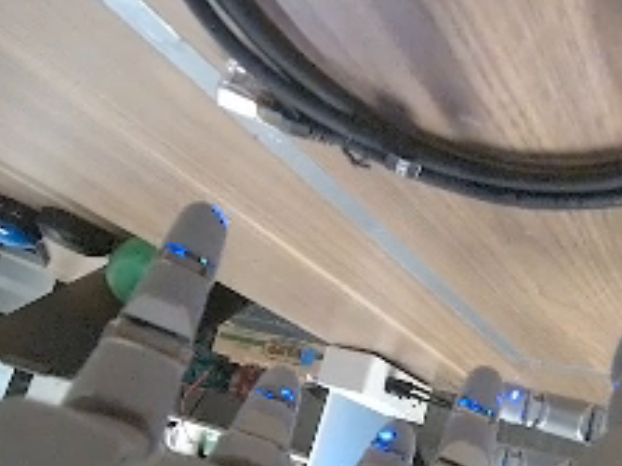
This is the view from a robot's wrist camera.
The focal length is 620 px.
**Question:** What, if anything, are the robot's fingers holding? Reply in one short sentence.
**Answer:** The robot's fingers don't appear to be holding anything.

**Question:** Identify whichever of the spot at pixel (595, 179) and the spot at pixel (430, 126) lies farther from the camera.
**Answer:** Probably the spot at pixel (430, 126).

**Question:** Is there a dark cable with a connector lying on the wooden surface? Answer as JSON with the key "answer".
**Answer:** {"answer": "yes"}

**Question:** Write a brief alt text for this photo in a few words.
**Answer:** Grey robot fingers near a coiled cable on wood

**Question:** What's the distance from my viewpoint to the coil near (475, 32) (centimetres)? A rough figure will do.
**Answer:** About 20 centimeters.

